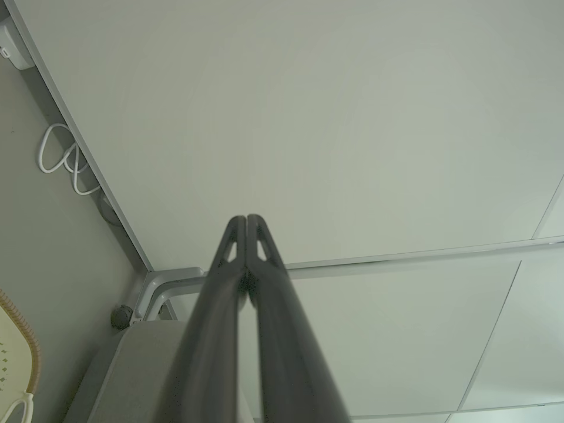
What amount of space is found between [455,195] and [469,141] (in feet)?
0.37

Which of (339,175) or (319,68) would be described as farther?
(339,175)

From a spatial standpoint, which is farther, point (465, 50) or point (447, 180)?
point (447, 180)

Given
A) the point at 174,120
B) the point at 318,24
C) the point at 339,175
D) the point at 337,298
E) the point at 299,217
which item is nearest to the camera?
the point at 318,24

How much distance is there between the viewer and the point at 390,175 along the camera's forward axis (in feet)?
1.76

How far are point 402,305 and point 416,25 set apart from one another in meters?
0.63

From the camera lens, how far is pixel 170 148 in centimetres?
51.3

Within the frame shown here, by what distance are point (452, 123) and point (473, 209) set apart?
0.20m

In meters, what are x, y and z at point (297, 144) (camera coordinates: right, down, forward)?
(0.027, -0.117, 0.503)

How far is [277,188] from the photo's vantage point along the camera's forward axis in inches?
21.91

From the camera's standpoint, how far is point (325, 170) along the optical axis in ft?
1.75

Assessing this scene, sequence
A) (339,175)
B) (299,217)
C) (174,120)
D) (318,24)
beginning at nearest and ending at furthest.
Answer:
1. (318,24)
2. (174,120)
3. (339,175)
4. (299,217)

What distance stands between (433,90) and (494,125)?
0.418ft

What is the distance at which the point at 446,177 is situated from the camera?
1.781 ft

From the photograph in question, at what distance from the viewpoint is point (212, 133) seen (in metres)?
0.49

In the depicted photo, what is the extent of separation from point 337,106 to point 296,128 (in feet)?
0.24

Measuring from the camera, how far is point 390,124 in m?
0.48

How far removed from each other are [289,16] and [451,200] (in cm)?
44.2

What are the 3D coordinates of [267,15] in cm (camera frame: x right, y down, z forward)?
(-2.0, -27.7, 39.1)

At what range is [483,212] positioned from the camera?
592 millimetres

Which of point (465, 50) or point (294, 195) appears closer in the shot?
point (465, 50)

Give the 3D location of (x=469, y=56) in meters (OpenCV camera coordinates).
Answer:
(0.275, -0.227, 0.427)

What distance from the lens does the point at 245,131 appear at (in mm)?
489
